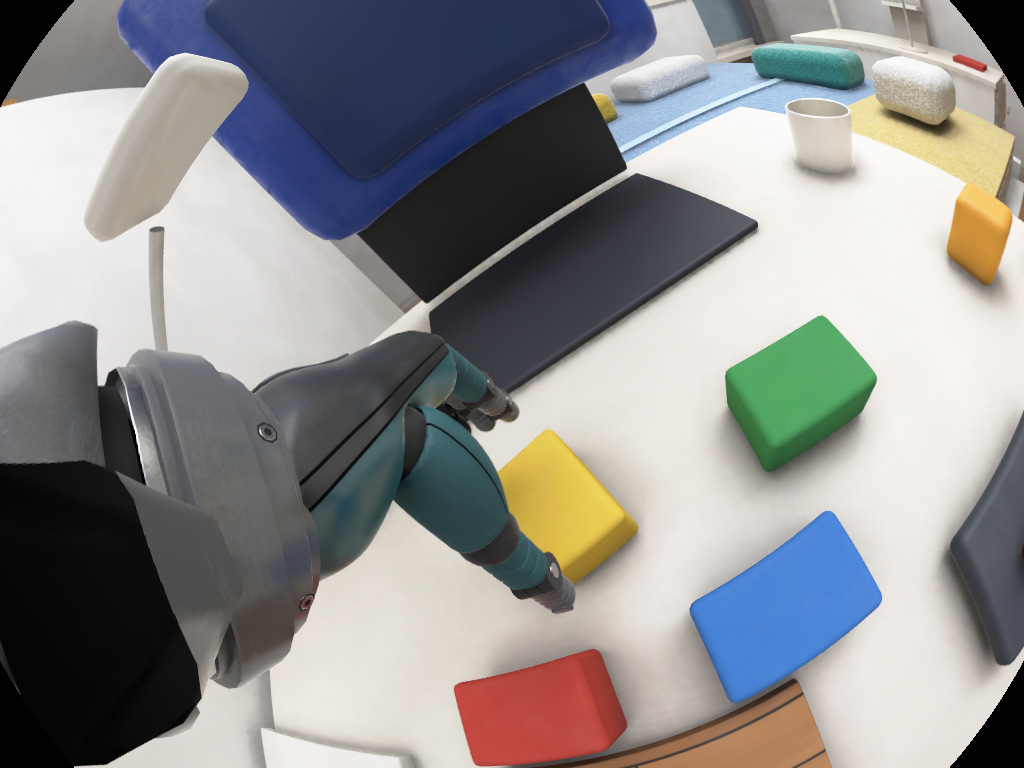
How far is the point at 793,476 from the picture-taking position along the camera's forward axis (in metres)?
0.18

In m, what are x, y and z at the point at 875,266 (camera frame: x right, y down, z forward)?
(0.367, -0.119, 0.202)

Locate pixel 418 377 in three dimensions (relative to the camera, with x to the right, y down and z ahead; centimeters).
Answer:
(-2.8, -0.2, 10.1)

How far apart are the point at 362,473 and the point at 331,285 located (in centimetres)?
153.4

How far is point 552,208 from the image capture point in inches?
21.61

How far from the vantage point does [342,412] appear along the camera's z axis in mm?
66

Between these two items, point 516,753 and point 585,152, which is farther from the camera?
point 585,152

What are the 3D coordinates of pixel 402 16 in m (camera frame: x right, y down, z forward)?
(-0.113, -0.379, 0.205)

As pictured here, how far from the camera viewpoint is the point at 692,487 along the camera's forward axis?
228mm

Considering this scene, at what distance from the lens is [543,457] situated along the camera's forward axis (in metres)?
0.26

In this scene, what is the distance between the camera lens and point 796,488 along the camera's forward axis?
18.0 cm

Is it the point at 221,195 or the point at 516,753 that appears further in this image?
the point at 221,195

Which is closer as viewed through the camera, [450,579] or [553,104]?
[450,579]

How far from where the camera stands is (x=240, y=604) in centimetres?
2.9

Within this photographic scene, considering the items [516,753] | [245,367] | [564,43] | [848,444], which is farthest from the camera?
[245,367]

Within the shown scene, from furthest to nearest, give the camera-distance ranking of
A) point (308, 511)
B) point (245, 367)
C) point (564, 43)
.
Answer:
point (245, 367)
point (564, 43)
point (308, 511)

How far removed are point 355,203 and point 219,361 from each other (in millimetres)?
600

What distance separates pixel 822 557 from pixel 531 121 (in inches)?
24.01

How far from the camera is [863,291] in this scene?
204 millimetres

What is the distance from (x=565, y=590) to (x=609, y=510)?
3.45 inches

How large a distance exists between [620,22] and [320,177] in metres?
0.43

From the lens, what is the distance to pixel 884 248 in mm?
200

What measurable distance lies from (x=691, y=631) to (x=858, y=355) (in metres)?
0.21
